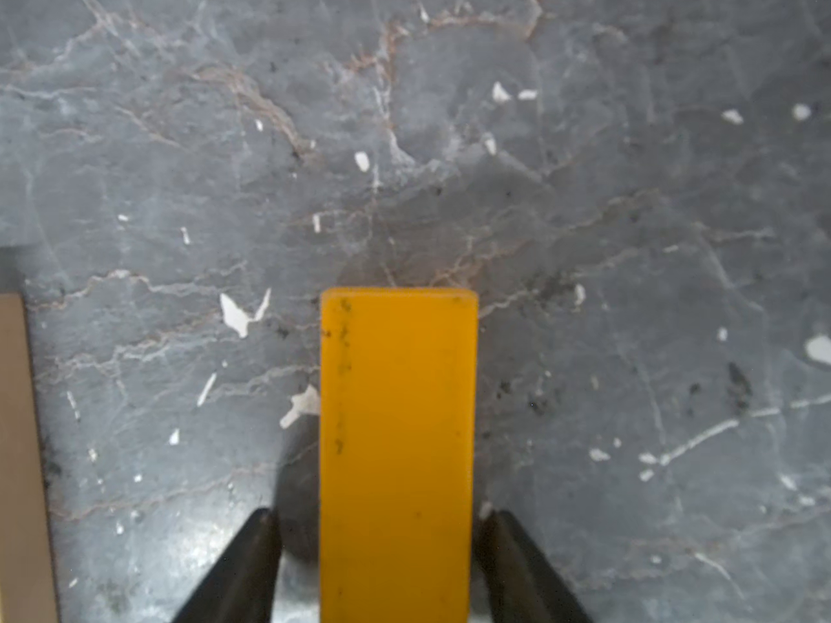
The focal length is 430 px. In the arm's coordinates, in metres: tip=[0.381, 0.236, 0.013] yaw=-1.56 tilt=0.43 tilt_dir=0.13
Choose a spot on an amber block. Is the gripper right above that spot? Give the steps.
Amber block: at (397, 406)
Spot straight below the gripper: (390, 530)
Gap right in the picture ≈ 0.001 m
Gap up in the picture ≈ 0.030 m
Picture right, in the arm's axes = (cos(yaw), sin(yaw)) = (cos(-1.56), sin(-1.56)) = (0.011, -1.000)
Picture up, in the arm's axes = (-sin(yaw), cos(yaw)) = (1.000, 0.011)
Move = gap right · picture right + gap up · picture up = 0.001 · (0.011, -1.000) + 0.030 · (1.000, 0.011) = (0.030, -0.001) m
Target = tip + move = (0.381, 0.236) + (0.030, -0.001) = (0.411, 0.235) m
Length of the move = √(0.030² + (-0.001)²) = 0.030 m
Lined up (within 0.02 m)? 0.030 ≥ 0.02, so no
